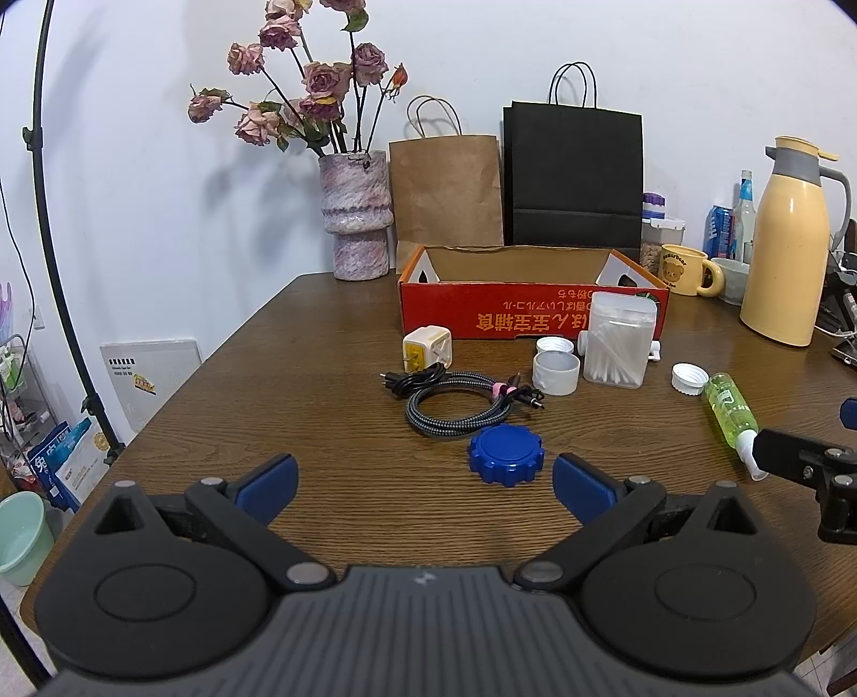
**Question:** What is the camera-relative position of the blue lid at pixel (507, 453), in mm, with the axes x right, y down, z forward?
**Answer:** [55, 65, 266]

